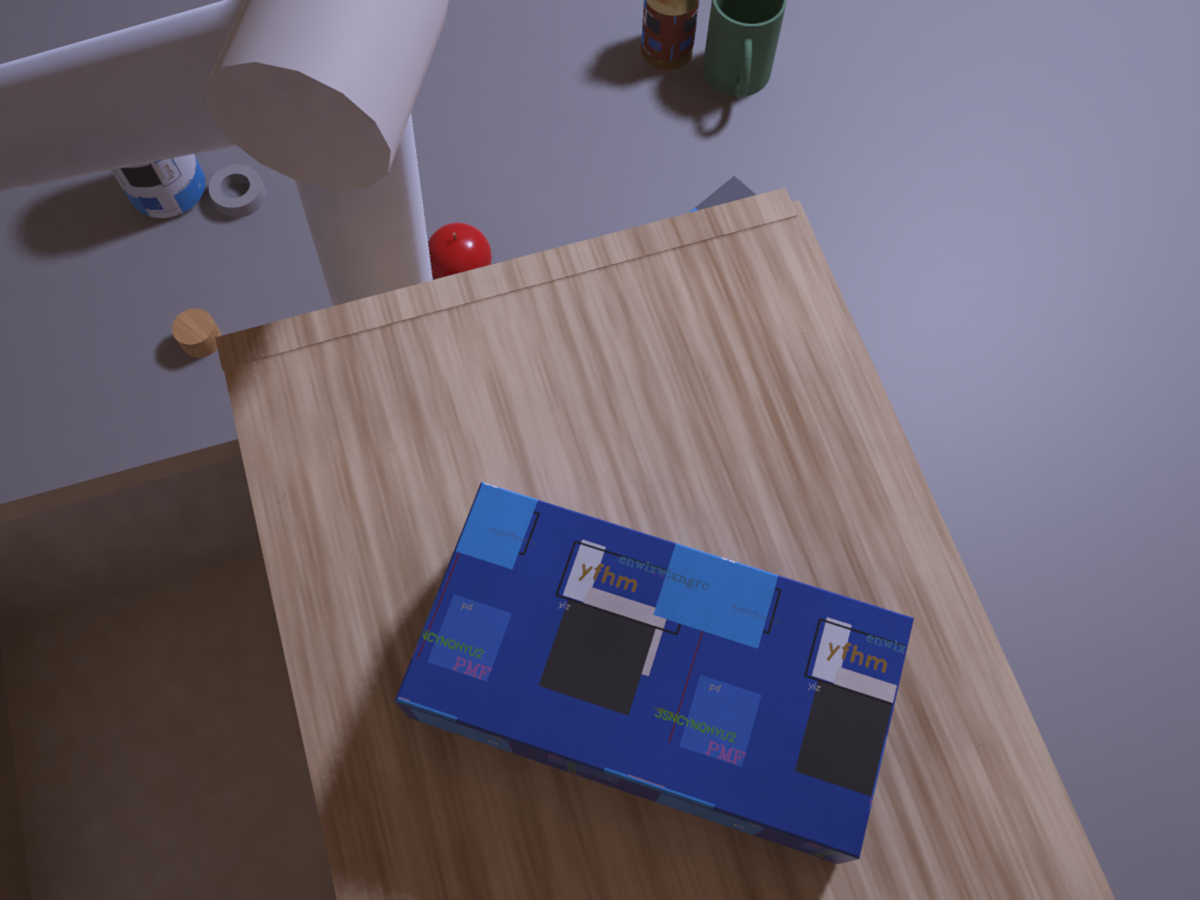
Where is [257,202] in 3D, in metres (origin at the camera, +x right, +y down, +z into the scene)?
(-0.372, -0.268, 1.248)

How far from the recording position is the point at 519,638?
1.233 feet

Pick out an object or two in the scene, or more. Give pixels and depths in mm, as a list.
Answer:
- cylinder [196, 332]: 1165 mm

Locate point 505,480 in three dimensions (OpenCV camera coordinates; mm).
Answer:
(-36, 11, 433)

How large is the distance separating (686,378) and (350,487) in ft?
0.444

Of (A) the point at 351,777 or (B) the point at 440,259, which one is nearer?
(A) the point at 351,777

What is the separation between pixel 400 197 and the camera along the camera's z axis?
48.9 centimetres

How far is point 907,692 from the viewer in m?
0.404

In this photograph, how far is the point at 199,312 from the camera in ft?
3.850

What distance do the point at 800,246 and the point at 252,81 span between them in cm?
22.1

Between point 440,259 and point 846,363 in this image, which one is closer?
point 846,363

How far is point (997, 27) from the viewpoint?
4.484ft

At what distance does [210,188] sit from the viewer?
124.3cm

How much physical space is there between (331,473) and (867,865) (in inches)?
9.26

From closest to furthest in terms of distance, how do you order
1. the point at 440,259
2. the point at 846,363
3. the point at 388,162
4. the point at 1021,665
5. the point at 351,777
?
the point at 351,777 < the point at 388,162 < the point at 846,363 < the point at 1021,665 < the point at 440,259

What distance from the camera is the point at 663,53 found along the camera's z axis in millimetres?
1312

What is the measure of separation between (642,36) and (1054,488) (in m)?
0.676

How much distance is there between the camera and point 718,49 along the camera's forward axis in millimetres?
1269
